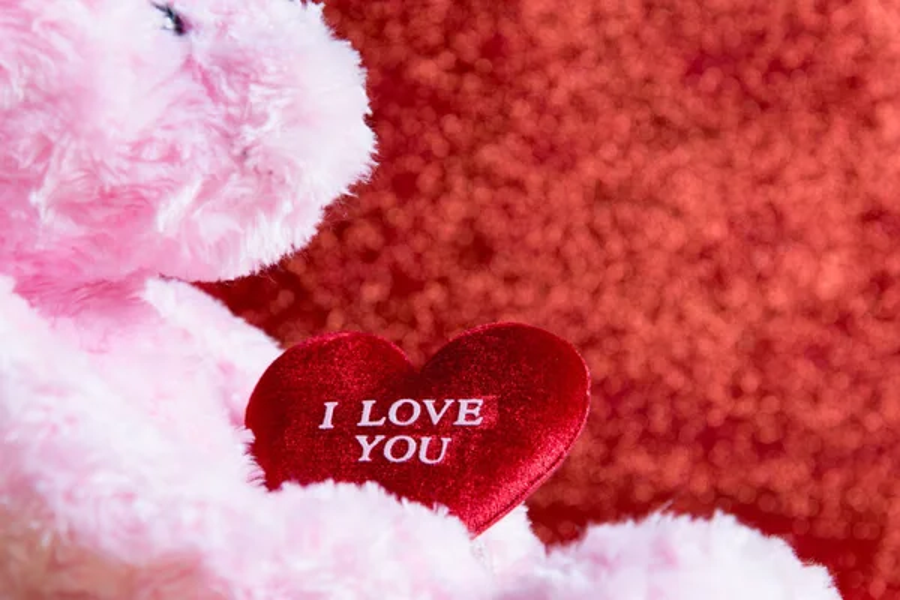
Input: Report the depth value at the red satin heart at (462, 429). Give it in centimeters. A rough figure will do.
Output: 32
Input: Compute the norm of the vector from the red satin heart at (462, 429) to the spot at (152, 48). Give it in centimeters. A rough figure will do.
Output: 11
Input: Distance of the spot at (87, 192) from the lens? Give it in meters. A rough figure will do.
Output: 0.30
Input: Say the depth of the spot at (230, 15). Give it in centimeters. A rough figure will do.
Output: 31
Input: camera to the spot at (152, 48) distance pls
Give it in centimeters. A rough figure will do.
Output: 30
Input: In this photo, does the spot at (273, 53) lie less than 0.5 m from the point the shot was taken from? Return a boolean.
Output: True
